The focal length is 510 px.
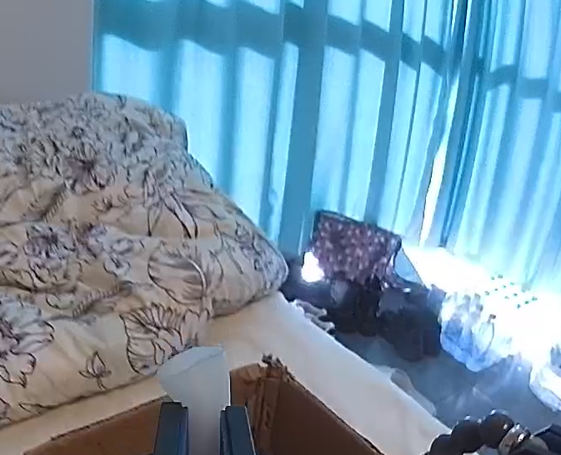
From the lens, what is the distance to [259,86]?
5.095 feet

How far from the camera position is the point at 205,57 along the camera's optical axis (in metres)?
1.417

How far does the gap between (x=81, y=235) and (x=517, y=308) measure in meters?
1.513

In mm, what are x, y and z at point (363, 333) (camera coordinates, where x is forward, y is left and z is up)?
(1755, -293, -363)

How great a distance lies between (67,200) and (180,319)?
0.840 ft

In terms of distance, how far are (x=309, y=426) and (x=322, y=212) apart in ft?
5.432

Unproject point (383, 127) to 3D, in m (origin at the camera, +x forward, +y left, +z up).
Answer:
(1.990, -0.414, 0.400)

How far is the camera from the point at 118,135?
788 millimetres

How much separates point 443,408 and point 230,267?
1129 mm

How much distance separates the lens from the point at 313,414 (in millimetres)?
377

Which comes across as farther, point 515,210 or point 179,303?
point 515,210

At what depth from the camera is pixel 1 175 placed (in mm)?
654

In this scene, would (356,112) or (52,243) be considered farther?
(356,112)

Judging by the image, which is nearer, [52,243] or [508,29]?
[52,243]

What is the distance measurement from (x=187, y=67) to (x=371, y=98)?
2.627ft

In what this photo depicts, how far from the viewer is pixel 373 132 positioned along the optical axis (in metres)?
1.994

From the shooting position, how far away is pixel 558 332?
150.9 centimetres

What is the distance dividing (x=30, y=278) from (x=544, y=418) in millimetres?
1621

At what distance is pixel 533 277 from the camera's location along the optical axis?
6.454 feet

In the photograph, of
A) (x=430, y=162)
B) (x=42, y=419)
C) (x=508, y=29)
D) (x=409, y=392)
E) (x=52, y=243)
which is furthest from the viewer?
(x=430, y=162)

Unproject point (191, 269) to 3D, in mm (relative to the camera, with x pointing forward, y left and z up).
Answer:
(598, 105, -49)

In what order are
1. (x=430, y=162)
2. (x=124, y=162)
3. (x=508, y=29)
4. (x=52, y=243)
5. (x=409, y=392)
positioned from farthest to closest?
(x=430, y=162), (x=508, y=29), (x=409, y=392), (x=124, y=162), (x=52, y=243)

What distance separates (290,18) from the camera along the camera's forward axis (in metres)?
1.569
